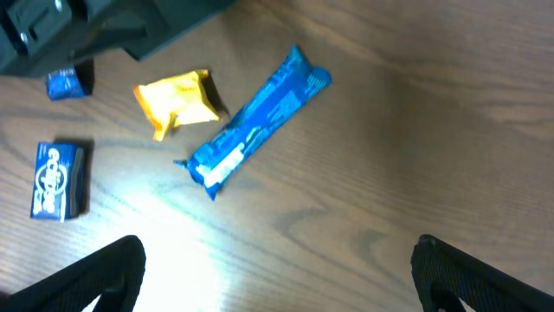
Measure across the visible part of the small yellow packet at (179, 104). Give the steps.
Actual size ≈ 6.7 cm
Edge pixels: (145, 114), (207, 98)
Size in the image = √((207 - 145)² + (114 - 98)²) = 64 px
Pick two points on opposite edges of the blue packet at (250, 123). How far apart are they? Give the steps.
Actual size ≈ 16.9 cm
Edge pixels: (193, 181), (310, 64)
Size in the image = √((310 - 193)² + (181 - 64)²) = 165 px
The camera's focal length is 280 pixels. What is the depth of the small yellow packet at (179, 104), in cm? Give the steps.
Depth = focal length · actual size / size in the image = 280 · 6.7 / 64 = 29.3 cm
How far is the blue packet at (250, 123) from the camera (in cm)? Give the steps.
Depth = focal length · actual size / size in the image = 280 · 16.9 / 165 = 28.7 cm
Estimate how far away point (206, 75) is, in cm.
31.5
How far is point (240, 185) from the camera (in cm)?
31.7
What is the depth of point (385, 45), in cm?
33.7
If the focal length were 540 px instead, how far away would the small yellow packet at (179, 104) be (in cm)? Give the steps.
Depth = focal length · actual size / size in the image = 540 · 6.7 / 64 = 56.5 cm
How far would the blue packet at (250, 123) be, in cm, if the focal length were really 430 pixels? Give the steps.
Depth = focal length · actual size / size in the image = 430 · 16.9 / 165 = 44.0 cm
